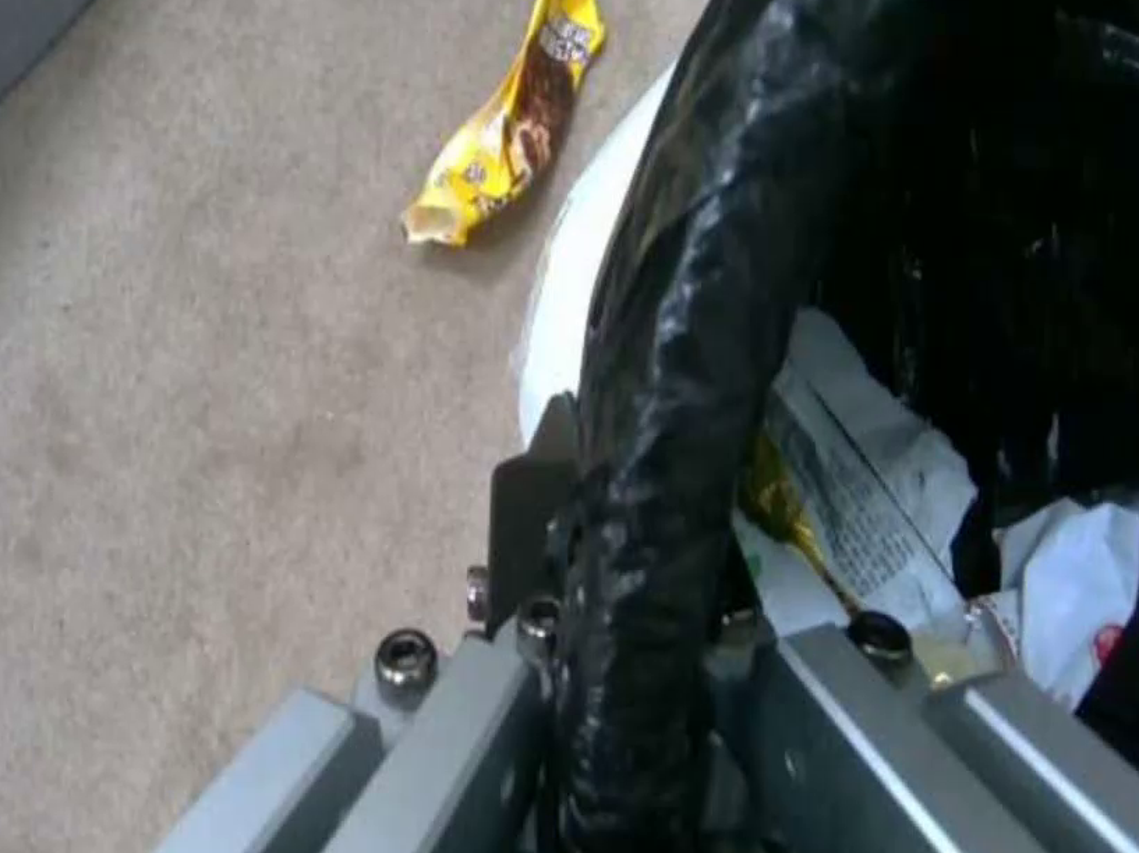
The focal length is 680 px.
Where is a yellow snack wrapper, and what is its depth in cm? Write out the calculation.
Position in the image: (515, 120)
Endpoints: (493, 93), (567, 134)
Apparent span = √((567 - 493)² + (134 - 93)²) = 85 px
Actual span ≈ 5.5 cm
Distance = focal length × actual span / apparent span = 680 × 5.5 / 85 = 44.0 cm
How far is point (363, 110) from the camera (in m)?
0.50
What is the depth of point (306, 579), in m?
0.41
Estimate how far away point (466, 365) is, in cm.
43.4
